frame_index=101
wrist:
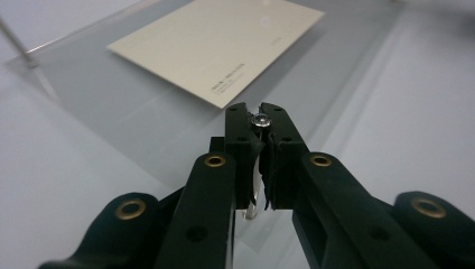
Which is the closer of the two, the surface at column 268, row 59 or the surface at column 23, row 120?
the surface at column 23, row 120

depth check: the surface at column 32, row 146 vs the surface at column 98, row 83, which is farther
the surface at column 98, row 83

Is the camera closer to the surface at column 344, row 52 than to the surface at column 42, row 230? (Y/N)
N

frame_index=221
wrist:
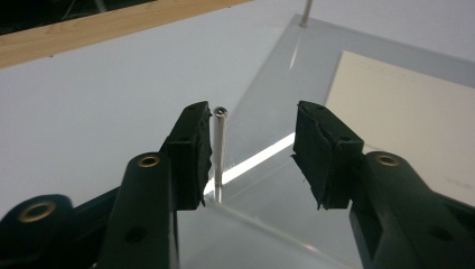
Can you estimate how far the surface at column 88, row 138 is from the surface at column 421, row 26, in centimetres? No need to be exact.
~39 cm

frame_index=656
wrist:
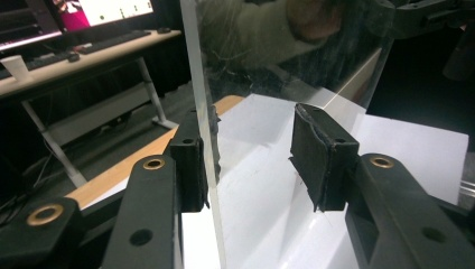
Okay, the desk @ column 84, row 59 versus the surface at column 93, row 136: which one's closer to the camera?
the desk @ column 84, row 59

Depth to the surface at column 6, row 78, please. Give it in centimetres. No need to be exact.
~112 cm

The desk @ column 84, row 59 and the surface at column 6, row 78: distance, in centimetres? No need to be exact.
~33 cm

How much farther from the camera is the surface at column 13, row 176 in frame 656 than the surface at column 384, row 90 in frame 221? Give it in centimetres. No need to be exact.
122 cm

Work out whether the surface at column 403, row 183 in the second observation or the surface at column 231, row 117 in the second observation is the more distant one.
the surface at column 231, row 117 in the second observation

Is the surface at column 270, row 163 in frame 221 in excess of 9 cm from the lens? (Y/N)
Y

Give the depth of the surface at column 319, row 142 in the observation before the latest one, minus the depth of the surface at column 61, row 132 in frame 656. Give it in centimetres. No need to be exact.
-147 cm

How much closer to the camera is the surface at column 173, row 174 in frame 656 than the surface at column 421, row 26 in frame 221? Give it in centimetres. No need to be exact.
23 cm

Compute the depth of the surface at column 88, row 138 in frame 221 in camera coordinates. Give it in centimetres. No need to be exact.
~17 cm

